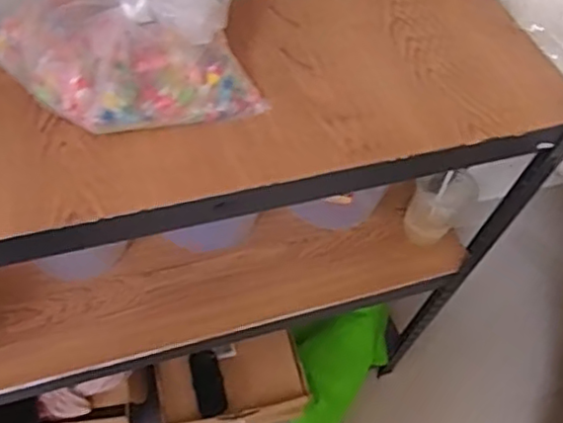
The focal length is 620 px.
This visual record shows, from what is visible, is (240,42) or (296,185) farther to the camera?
(240,42)

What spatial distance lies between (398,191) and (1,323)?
0.669 m

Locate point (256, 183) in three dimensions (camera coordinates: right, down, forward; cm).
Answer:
(-2.8, -3.1, 62.4)

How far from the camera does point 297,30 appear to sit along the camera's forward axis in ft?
2.567

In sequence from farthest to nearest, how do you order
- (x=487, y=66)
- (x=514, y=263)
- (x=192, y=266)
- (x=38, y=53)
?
(x=514, y=263) > (x=192, y=266) > (x=487, y=66) > (x=38, y=53)

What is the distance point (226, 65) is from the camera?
0.642 meters

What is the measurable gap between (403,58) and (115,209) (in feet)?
1.356

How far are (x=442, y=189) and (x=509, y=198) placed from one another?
0.118 m

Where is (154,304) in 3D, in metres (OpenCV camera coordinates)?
(-0.195, 0.137, 0.934)

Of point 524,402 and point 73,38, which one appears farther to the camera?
point 524,402

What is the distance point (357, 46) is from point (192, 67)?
257 millimetres

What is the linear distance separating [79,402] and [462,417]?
97.9 centimetres

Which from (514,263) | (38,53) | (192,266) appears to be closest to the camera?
(38,53)

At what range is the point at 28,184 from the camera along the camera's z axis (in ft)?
1.897

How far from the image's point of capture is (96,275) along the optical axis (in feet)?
3.056

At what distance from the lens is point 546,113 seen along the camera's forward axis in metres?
0.742

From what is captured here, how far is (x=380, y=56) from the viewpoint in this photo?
77.2cm

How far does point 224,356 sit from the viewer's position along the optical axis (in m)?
1.200

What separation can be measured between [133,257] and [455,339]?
3.247 ft

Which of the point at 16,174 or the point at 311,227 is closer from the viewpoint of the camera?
the point at 16,174

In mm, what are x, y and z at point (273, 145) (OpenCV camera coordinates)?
(-11, -72, 654)

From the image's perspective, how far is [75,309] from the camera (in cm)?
91.5

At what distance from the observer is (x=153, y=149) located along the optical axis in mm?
622
